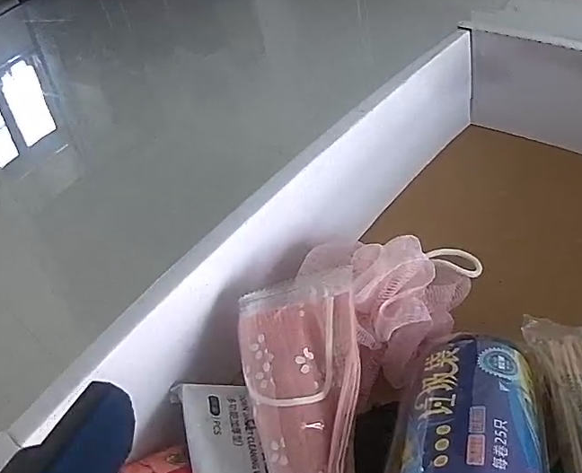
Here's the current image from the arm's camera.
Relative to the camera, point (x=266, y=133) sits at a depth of 1.77 metres.
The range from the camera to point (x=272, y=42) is 2.29 metres.
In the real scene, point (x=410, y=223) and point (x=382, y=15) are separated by 2.15 metres, point to point.
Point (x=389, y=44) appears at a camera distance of 2.07 metres.
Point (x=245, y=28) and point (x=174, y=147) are 0.97 metres apart.
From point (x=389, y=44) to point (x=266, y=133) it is 0.69 metres.
